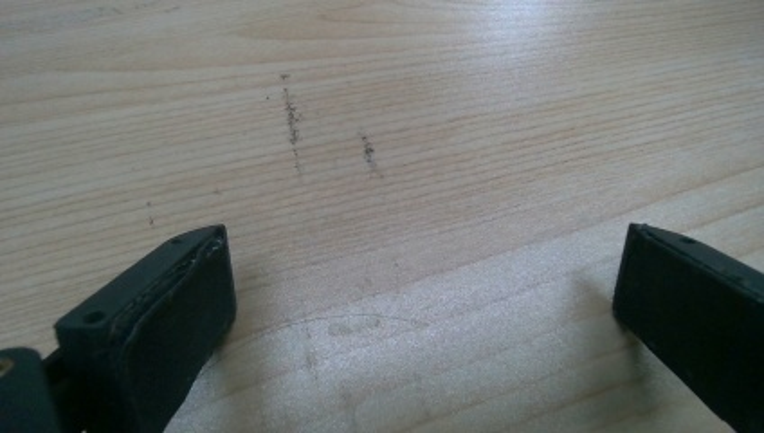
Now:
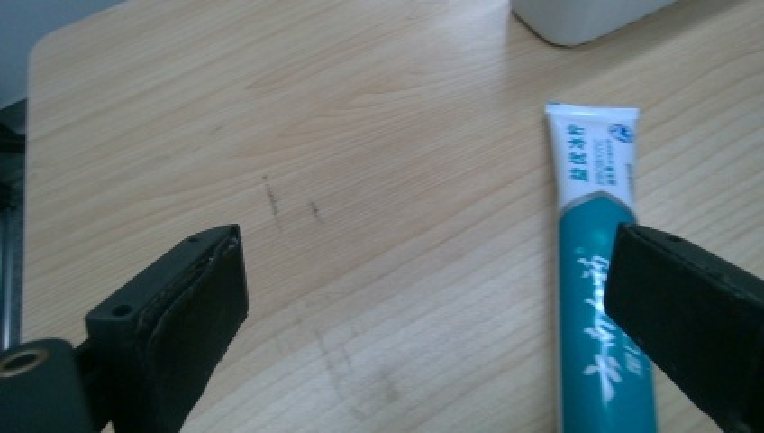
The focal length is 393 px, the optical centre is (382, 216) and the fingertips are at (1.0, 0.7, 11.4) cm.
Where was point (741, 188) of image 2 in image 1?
out of view
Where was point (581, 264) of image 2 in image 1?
out of view
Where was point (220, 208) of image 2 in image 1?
[195, 111]
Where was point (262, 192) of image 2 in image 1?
[275, 100]
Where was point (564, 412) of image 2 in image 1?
out of view
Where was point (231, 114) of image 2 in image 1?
out of view
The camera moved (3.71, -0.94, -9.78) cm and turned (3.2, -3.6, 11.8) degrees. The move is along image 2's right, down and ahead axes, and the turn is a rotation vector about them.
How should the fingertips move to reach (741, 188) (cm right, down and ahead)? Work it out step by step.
Same point in image 1: out of view, so can't triangulate
Estimated depth ~ 18.4 cm
Right of the camera ~ 17.0 cm
Down from the camera ~ -1.3 cm
From the fingertips = (right, down, depth) - fingertips = (17.0, -1.3, 18.4) - (1.0, 0.7, 11.4) = (16.0, -2.0, 7.0) cm
If I closed now, would that point be between the fingertips? no
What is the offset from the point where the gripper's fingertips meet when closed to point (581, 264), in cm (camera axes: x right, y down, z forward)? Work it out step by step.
Same point in image 1: out of view, so can't triangulate
Estimated depth ~ 15.7 cm
Right of the camera = (x - centre x) * depth / focal length = (581 - 382) * 15.7 / 393 = 7.9 cm
Down from the camera = (y - centre y) * depth / focal length = (264 - 216) * 15.7 / 393 = 1.9 cm
From the fingertips = (right, down, depth) - fingertips = (7.9, 1.9, 15.7) - (1.0, 0.7, 11.4) = (6.9, 1.2, 4.3) cm
If I closed now, would that point be between the fingertips? no
